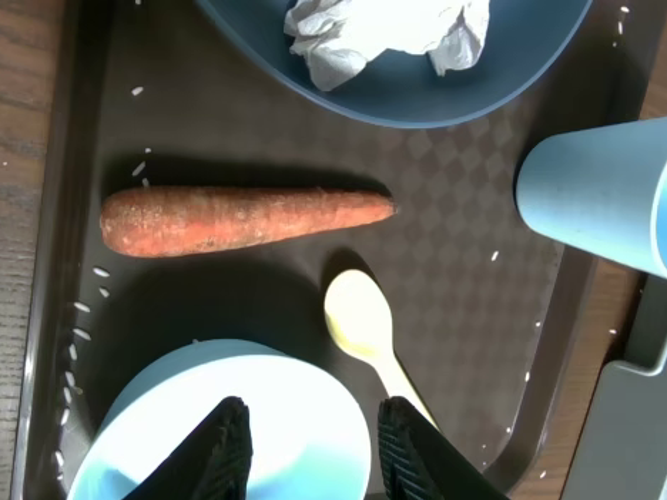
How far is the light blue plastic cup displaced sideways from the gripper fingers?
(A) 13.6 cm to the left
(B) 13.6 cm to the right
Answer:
B
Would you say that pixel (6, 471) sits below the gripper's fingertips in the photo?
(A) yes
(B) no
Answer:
A
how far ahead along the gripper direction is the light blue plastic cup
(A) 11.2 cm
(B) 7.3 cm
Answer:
A
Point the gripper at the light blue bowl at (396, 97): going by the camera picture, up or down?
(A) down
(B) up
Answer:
B
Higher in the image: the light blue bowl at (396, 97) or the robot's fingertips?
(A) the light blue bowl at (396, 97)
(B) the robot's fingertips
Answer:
A
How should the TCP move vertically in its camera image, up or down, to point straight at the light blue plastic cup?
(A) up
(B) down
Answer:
A
